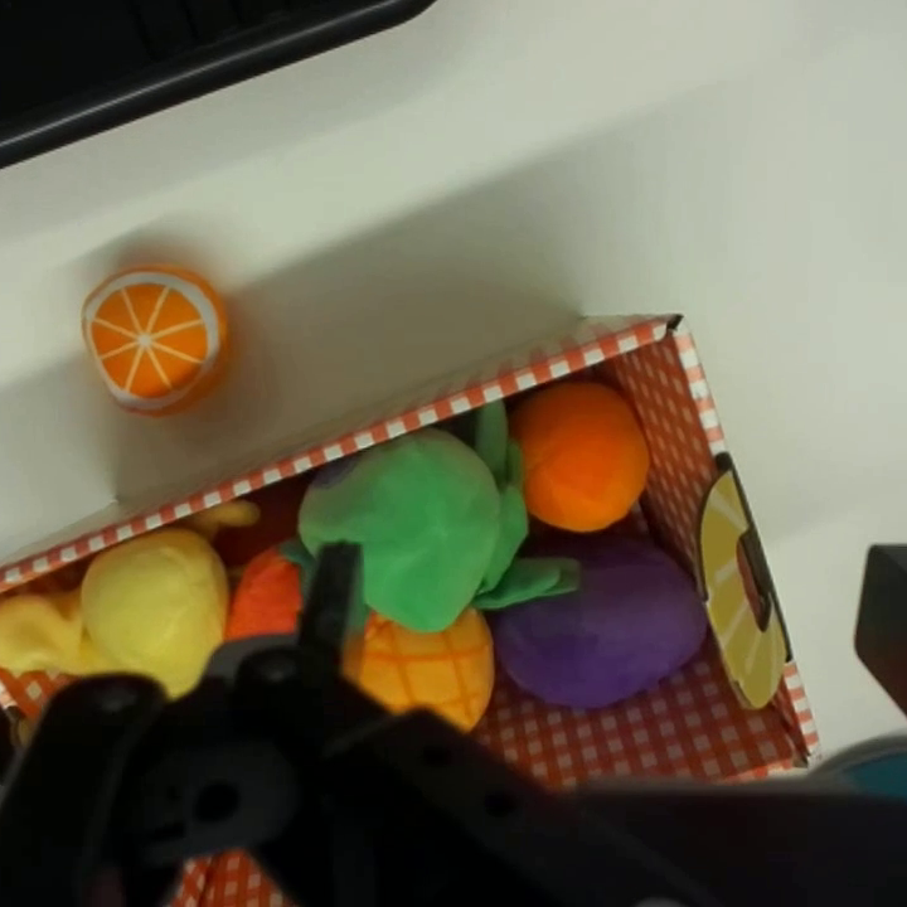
Determine whether the orange toy @ column 153, row 313 is narrower than 2cm. No.
how far away is the rounded green plush toy @ column 421, row 499 from the orange toy @ column 153, row 313
Measure in cm. 12.3
